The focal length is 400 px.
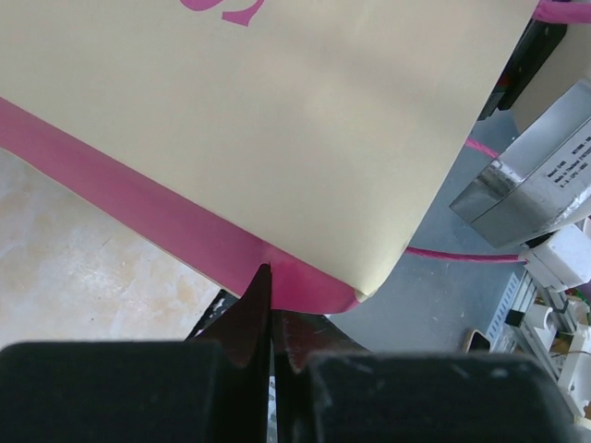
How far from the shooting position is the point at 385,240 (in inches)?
4.06

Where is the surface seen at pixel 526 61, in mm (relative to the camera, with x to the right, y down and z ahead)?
(81, -57, 144)

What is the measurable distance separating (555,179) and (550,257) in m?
0.04

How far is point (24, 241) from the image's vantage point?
25.9cm

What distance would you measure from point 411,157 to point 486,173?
28 millimetres

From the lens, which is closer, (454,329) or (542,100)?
(542,100)

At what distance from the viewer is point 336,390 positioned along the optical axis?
0.108ft

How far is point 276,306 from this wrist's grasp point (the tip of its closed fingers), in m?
0.04

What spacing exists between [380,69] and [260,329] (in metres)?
0.07

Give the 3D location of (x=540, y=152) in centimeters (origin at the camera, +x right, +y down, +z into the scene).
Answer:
(6.9, -1.9, 11.6)

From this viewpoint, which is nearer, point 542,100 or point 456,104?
point 456,104

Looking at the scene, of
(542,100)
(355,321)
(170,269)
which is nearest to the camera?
(542,100)

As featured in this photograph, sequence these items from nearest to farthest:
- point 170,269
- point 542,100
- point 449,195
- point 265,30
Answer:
1. point 265,30
2. point 542,100
3. point 170,269
4. point 449,195

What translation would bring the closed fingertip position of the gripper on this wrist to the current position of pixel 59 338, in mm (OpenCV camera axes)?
(-163, 65, 129)

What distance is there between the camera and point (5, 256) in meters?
0.25

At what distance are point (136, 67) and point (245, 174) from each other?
42 millimetres

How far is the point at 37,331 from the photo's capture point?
0.882 ft

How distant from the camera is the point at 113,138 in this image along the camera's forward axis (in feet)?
0.34

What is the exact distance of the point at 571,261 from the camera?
141mm

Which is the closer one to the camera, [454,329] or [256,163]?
[256,163]

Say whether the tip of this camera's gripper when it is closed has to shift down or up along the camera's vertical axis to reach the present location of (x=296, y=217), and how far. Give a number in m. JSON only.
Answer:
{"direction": "up", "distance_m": 0.020}

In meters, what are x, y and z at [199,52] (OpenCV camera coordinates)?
(-0.025, -0.045, 0.104)

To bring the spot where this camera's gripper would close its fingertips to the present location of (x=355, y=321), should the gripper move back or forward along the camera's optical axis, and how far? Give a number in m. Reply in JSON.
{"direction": "forward", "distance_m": 0.324}

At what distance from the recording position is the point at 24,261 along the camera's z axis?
0.854 feet

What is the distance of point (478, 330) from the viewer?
66.4 cm

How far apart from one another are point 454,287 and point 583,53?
0.53 meters

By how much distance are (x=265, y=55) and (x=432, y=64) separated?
0.04 m
